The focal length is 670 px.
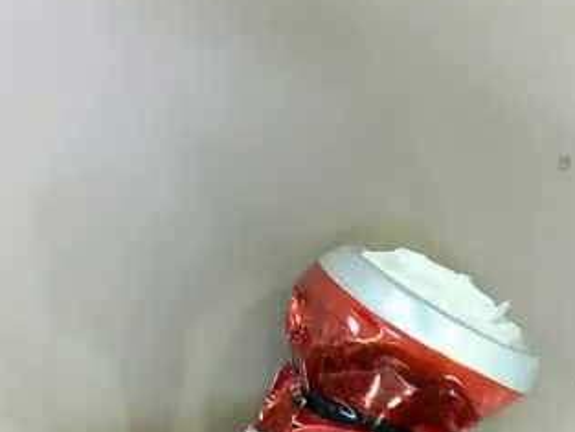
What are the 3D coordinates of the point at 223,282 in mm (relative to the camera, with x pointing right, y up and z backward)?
(-15, -15, -154)

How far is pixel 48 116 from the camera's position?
0.462 feet

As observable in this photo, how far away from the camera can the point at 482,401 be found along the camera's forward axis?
0.120m

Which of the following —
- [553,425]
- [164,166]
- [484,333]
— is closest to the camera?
[484,333]

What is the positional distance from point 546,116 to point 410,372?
0.075m

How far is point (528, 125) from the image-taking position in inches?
6.01

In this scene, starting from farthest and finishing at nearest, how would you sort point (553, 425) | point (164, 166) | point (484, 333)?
point (553, 425) → point (164, 166) → point (484, 333)

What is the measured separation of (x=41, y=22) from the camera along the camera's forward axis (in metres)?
0.136

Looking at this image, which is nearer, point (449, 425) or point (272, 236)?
point (449, 425)

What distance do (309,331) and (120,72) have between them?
0.225ft

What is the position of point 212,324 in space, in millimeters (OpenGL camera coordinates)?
(-18, -25, -156)

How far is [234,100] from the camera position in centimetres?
14.5

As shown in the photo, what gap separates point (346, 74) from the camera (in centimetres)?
14.6

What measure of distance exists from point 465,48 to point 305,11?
37 mm

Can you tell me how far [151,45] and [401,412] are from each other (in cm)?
9.2

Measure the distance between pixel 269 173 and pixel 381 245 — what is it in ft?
0.103

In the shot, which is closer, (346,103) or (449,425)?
(449,425)

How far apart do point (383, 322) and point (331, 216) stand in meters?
0.041

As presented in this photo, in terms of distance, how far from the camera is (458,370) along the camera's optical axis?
11.6 cm

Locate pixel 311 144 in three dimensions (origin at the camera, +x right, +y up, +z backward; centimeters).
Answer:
(0.5, 1.6, -14.9)

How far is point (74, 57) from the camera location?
0.139 metres

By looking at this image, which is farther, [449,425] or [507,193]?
[507,193]

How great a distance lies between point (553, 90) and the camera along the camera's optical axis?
15.1 cm
